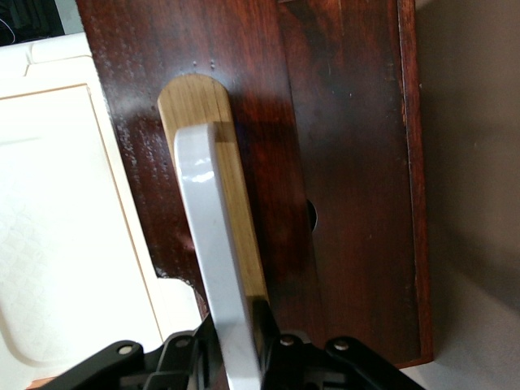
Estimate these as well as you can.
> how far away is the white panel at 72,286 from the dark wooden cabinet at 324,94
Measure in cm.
Approximately 26.7 cm.
